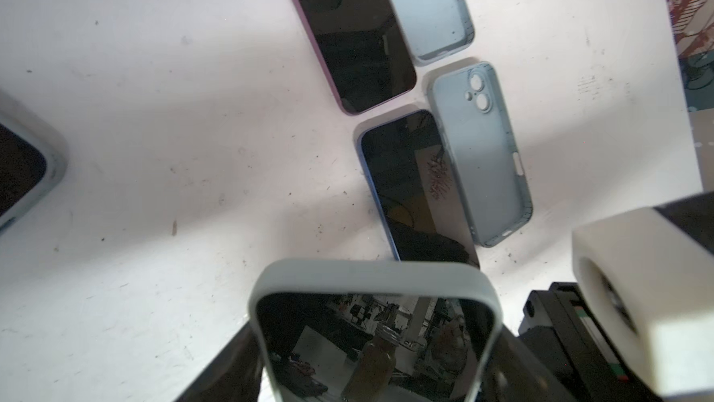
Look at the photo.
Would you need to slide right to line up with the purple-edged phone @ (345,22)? no
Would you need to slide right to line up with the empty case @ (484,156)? yes
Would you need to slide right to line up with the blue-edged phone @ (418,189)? yes
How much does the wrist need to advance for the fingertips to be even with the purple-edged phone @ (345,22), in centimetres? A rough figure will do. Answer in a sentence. Only counting the approach direction, the purple-edged phone @ (345,22) is forward of the fingertip plane by 16 centimetres.
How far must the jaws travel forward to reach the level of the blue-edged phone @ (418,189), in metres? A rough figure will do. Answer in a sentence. For the fingertips to be even with the blue-edged phone @ (418,189), the arm must advance 0.13 metres.
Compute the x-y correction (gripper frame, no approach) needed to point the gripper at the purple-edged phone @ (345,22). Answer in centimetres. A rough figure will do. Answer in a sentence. To line the gripper up with the purple-edged phone @ (345,22) in its own frame, it should move 2 centimetres left and 9 centimetres up.
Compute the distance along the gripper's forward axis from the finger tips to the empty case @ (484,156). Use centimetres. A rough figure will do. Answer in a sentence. Measured along the approach axis, the fingertips are short of the empty case @ (484,156) by 17 centimetres.
